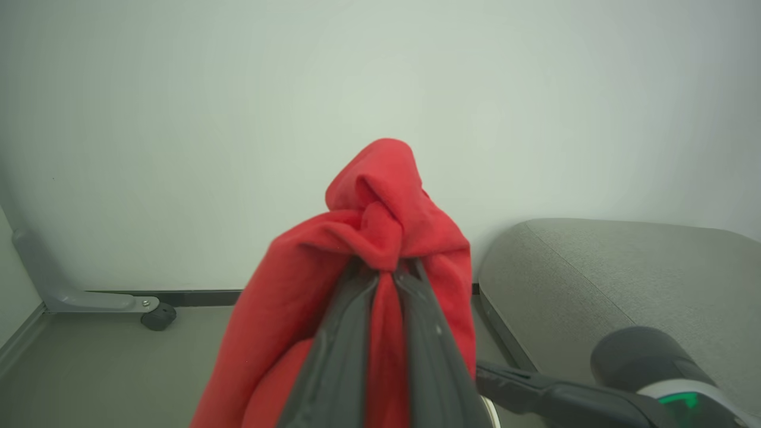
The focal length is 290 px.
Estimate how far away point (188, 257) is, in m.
0.620
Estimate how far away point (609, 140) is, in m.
0.713
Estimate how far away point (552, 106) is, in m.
0.629
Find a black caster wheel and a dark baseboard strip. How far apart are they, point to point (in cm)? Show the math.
Black caster wheel: pixel (157, 318), depth ≈ 60.0 cm
Dark baseboard strip: pixel (191, 298), depth ≈ 67.3 cm
Offset in the image plane ≈ 4.1 cm
Depth offset = 67.3 - 60.0 = 7.3 cm
Distance = sqrt(offset in the image plane^2 + depth offset^2) = sqrt(4.1^2 + 7.3^2) = 8.4 cm
